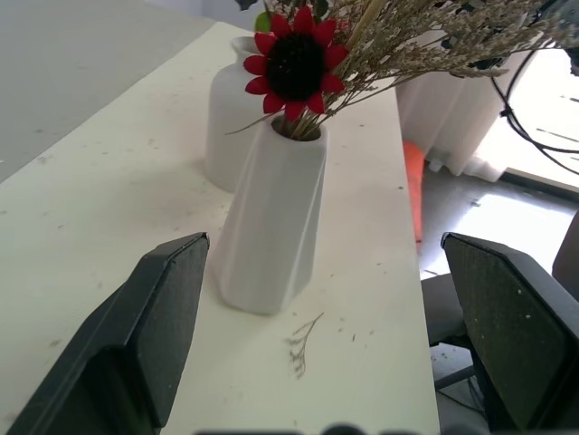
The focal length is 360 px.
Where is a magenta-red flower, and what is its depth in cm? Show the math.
Position in the image: (298, 61)
Endpoints: (280, 109), (314, 23)
Size in pixels = √((314 - 280)² + (109 - 23)²) = 92 px
Real size ≈ 3.7 cm
Depth = focal length · real size / size in pixels = 360 · 3.7 / 92 = 14.5 cm
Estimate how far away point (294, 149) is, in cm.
18.2
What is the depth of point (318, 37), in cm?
14.0
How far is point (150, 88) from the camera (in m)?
0.47
